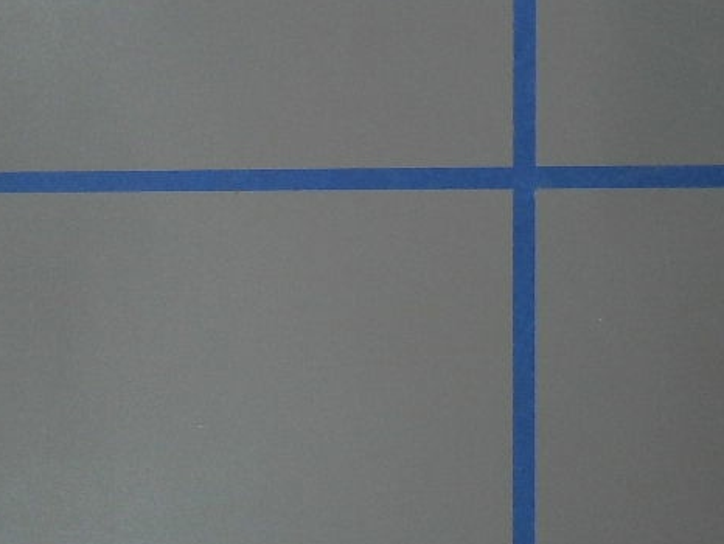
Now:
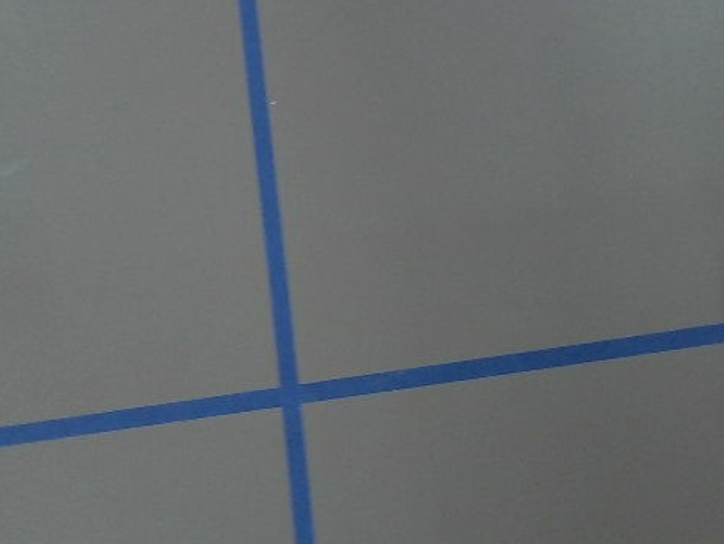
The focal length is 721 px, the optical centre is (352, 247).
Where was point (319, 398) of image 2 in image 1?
[555, 185]
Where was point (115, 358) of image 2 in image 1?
[335, 112]
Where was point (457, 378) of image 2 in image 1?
[720, 183]
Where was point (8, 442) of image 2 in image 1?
[214, 187]
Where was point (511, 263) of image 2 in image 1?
out of view
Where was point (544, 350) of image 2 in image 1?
out of view
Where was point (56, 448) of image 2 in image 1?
[264, 200]
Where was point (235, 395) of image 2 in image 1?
[462, 169]
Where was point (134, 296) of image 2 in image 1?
[362, 46]
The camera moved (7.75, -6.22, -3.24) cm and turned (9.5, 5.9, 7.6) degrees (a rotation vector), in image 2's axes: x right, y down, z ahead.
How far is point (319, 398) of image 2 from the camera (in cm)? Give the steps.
In image 1: (555, 185)
Lens distortion: small
Corrected for the turn = (555, 185) rotated by (-9.5, -5.9, -7.6) degrees = (475, 284)
Disparity in x = 475 − 319 = 156 px
Pixels from centre = 475 − 352 = 123 px
Depth = (focal length × move right − pixels from centre × move ahead) / disparity = (721 × 7.75 − 123 × (-3.24)) / 156 = (5587.75 − (-398.52)) / 156 = 5986.27 / 156 = 38.4 cm
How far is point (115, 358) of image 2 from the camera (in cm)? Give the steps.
In image 1: (335, 112)
Lens distortion: small
Corrected for the turn = (335, 112) rotated by (-9.5, -5.9, -7.6) degrees = (251, 241)
Disparity in x = 251 − 115 = 136 px
Pixels from centre = 251 − 352 = -101 px
Depth = (focal length × move right − pixels from centre × move ahead) / disparity = (721 × 7.75 − (-101) × (-3.24)) / 136 = (5587.75 − 327.24) / 136 = 5260.51 / 136 = 38.7 cm
